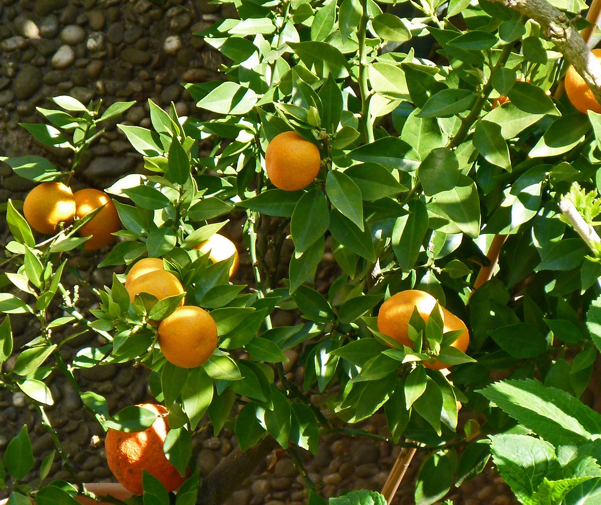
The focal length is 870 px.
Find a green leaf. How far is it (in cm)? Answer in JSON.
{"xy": [410, 234], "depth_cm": 75.4}
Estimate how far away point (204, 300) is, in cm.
76.1
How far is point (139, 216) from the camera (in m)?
0.848
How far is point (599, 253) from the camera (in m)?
0.561
